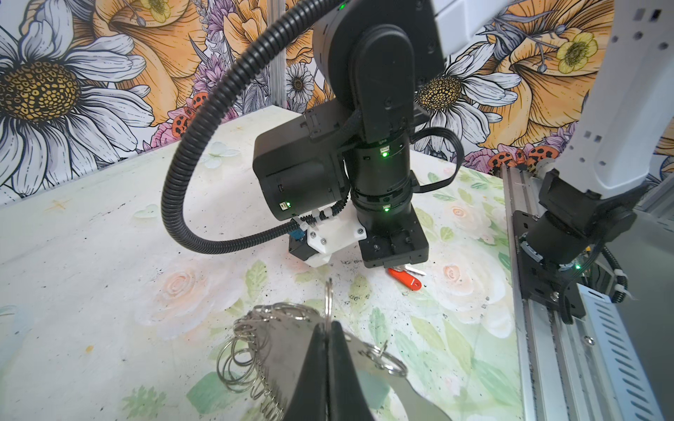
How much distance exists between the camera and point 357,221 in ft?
0.85

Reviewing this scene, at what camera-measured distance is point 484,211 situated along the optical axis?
464 millimetres

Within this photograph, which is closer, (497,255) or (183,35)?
(497,255)

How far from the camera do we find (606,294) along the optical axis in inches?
13.61

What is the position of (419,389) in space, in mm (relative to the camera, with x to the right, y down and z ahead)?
(91, 174, 235)

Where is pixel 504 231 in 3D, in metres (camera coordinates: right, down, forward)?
(0.319, 0.048, 0.426)

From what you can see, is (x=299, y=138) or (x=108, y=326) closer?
(x=299, y=138)

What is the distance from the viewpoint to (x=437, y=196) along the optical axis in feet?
1.60

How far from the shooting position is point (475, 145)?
0.63 metres

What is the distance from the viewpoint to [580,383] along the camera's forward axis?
25.4cm

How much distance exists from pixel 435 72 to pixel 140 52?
589 millimetres

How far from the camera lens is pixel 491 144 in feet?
2.01

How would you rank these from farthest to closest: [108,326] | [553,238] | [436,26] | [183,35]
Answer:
[183,35], [553,238], [108,326], [436,26]

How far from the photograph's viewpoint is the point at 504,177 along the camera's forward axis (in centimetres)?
57.2

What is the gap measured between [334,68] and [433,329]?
0.29m

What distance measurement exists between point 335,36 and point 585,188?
0.34 metres

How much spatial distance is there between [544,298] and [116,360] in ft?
1.67
